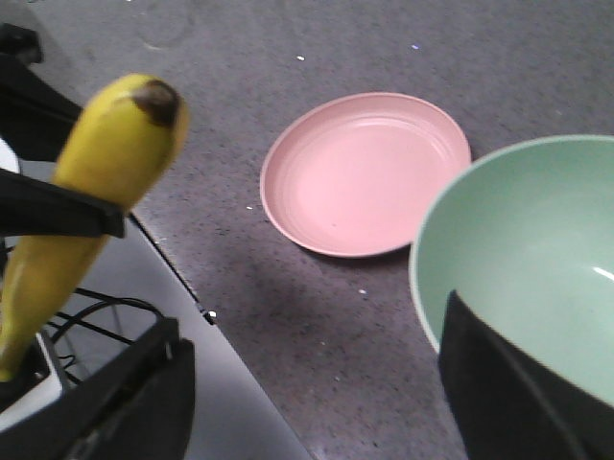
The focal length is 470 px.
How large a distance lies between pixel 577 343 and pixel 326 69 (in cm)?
41.6

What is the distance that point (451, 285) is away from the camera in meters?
0.327

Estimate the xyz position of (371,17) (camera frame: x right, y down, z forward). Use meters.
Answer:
(0.091, -0.269, 0.636)

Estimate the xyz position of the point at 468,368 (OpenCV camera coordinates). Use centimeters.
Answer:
(3.3, 3.0, 9.6)

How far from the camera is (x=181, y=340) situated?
0.106 meters

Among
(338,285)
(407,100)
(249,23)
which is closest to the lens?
(338,285)

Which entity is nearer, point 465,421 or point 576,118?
point 465,421

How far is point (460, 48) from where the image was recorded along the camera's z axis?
0.551m

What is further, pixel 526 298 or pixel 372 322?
pixel 372 322

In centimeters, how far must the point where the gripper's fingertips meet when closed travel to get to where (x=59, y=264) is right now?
17.6

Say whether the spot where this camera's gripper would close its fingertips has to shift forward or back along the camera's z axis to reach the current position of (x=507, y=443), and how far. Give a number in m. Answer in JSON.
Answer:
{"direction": "back", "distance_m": 0.035}

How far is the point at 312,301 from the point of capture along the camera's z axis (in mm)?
401

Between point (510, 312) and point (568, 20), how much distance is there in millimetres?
379

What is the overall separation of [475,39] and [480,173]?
0.992ft

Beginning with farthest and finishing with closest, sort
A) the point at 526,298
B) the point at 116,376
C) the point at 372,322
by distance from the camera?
the point at 372,322, the point at 526,298, the point at 116,376

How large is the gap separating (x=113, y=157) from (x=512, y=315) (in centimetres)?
28.6

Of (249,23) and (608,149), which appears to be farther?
(249,23)

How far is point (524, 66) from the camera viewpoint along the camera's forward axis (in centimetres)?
50.7

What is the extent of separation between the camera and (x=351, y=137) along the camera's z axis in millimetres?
500

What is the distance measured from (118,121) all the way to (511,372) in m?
0.146

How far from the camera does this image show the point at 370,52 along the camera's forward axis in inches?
23.28

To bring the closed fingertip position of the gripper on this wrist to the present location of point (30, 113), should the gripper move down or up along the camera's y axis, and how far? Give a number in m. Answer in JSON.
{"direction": "up", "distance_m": 0.084}

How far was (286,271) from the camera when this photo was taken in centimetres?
42.6

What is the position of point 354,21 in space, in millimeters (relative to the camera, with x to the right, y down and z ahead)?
(68, -267, 641)

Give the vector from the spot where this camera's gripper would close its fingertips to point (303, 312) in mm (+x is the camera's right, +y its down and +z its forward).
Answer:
(-3, 47, 281)

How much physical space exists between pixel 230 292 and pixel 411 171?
0.671ft

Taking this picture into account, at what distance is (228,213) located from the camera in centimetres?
48.7
